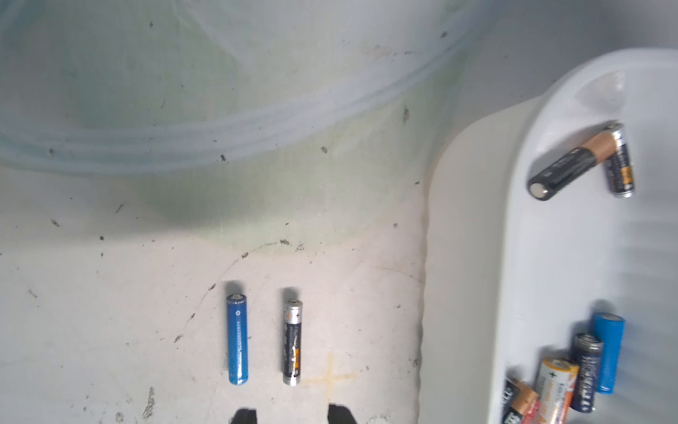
distance the blue battery seen at (237,340) to pixel (476,86):
0.176 m
3D distance between pixel (416,415) and pixel (74,37):
0.258 m
viewer distance to the blue battery seen at (237,340):
0.148 m
